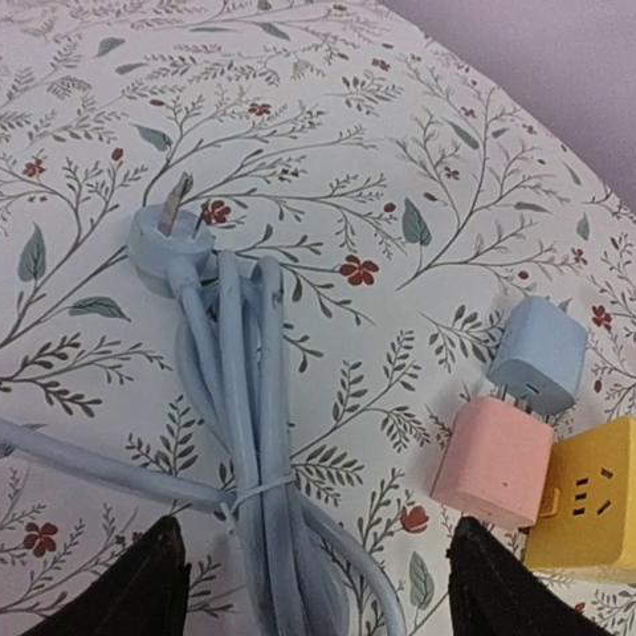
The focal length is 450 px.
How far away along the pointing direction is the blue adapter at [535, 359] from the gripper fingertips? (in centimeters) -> 9.6 cm
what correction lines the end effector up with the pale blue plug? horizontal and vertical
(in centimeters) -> left: 5.8 cm and up: 4.0 cm
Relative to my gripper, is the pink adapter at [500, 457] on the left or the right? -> right
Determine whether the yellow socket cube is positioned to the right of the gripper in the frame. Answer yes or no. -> yes
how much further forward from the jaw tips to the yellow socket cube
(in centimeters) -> 2.7 cm
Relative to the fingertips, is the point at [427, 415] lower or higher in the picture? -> higher
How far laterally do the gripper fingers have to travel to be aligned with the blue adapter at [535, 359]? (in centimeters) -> right: 9.6 cm
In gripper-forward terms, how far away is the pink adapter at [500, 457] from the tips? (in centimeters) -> 5.7 cm
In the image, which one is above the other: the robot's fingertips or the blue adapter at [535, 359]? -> the blue adapter at [535, 359]
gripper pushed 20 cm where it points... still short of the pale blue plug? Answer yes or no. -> no
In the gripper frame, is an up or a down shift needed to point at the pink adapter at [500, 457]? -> down
